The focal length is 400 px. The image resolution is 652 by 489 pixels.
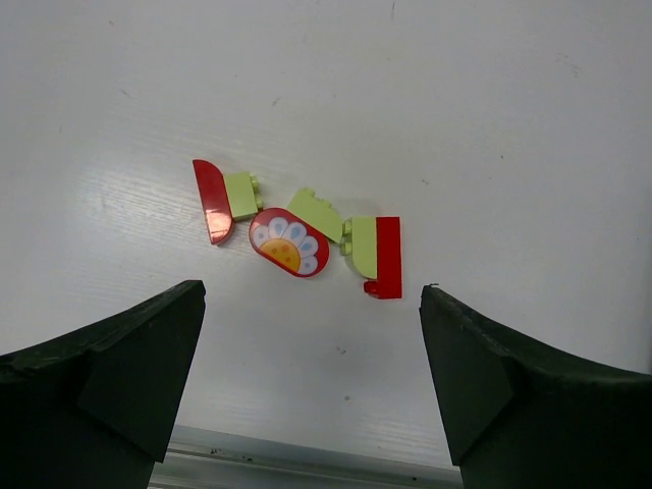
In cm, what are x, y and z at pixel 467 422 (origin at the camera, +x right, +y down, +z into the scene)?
(3.5, 4.3, 9.9)

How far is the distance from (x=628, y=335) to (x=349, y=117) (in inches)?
12.99

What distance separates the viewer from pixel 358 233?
304 millimetres

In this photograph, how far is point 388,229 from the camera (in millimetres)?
308

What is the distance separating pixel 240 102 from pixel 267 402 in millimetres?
244

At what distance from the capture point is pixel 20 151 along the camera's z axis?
29.8 cm

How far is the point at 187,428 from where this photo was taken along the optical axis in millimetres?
313

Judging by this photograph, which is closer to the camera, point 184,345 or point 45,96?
point 184,345

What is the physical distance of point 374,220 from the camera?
306 millimetres

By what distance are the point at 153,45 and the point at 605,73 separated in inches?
16.08

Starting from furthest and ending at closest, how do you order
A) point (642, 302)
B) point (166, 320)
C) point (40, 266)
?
point (642, 302), point (40, 266), point (166, 320)

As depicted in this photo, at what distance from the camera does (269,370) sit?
32.2 centimetres

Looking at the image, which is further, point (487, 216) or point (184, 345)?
point (487, 216)

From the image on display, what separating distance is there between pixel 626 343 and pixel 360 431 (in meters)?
0.265

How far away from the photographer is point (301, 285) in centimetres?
32.8

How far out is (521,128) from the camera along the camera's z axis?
14.24 inches

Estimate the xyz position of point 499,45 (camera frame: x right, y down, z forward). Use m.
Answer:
(0.158, -0.185, 0.361)

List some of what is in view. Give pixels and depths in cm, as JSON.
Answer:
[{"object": "worktop", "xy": [489, 122], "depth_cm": 35.7}]
